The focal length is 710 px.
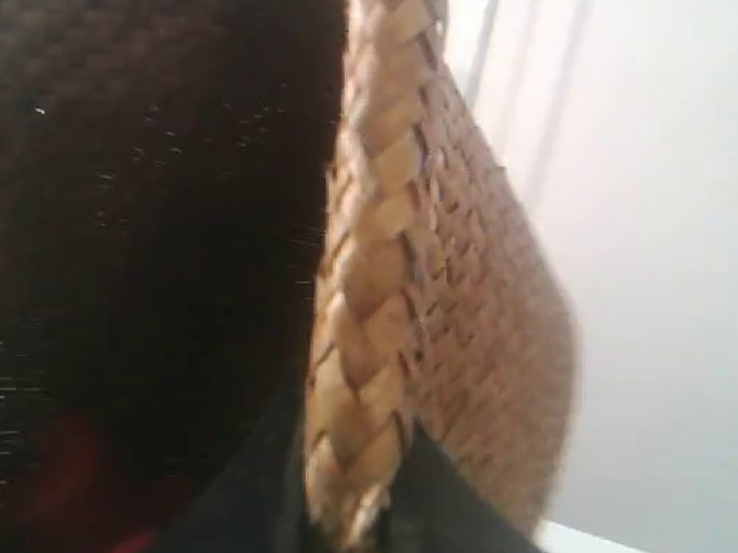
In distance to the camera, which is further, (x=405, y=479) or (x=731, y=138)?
(x=731, y=138)

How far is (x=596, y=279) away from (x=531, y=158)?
0.581 ft

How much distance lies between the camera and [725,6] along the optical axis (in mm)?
808

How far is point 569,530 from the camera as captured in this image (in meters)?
0.722

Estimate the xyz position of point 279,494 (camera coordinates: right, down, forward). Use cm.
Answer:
(-1.0, 2.4, 8.0)

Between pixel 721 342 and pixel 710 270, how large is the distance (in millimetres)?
84

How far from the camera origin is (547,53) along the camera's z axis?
921 mm

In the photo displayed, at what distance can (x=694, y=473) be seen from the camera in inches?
33.84

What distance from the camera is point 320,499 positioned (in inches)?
3.17

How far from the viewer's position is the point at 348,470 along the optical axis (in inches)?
3.33

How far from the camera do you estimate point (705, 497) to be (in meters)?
0.858

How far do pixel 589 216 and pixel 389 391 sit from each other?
0.869 m

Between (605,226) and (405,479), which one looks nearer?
(405,479)

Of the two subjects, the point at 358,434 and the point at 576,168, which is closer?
the point at 358,434

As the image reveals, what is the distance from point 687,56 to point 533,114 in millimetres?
187

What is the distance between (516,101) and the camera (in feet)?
3.112

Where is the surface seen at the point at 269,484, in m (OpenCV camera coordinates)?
(-0.011, 0.024, 0.082)

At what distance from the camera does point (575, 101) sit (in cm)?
90.8

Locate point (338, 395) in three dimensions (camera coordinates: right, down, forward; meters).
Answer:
(-0.004, 0.014, 0.085)

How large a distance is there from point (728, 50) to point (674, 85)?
0.211 ft

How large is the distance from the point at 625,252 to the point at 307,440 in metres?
0.860
